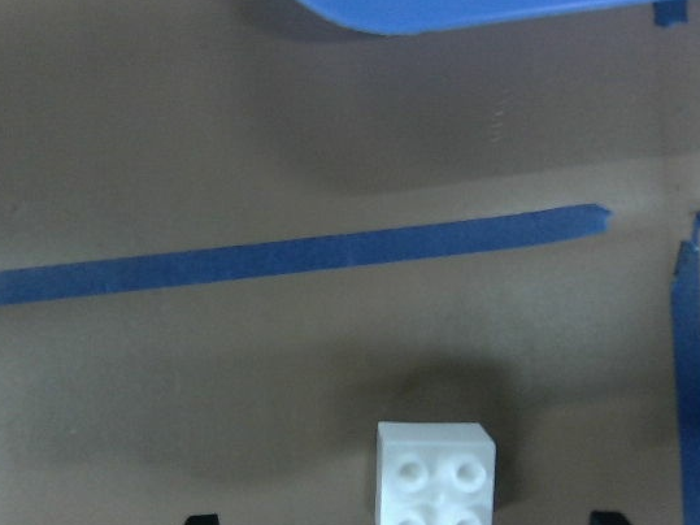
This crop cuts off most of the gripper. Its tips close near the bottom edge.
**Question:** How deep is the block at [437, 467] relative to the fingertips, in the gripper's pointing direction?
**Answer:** 13mm

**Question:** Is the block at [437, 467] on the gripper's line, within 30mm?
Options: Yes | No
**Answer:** Yes

